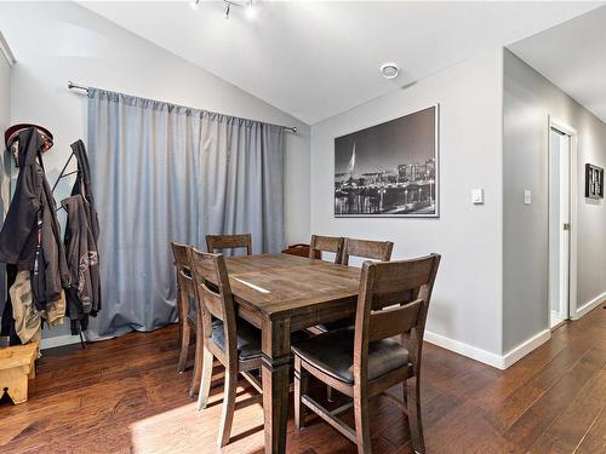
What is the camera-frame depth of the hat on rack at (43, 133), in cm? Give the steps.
Opposite edges: (4, 135), (53, 139)
Real size across the line of sight ~ 34.6 cm
Size in pixels = sqrt((53 - 4)**2 + (139 - 135)**2) = 49 px
Focal length ~ 310 px
Distance = focal length * real size / size in pixels = 310 * 34.6 / 49 = 218.9 cm
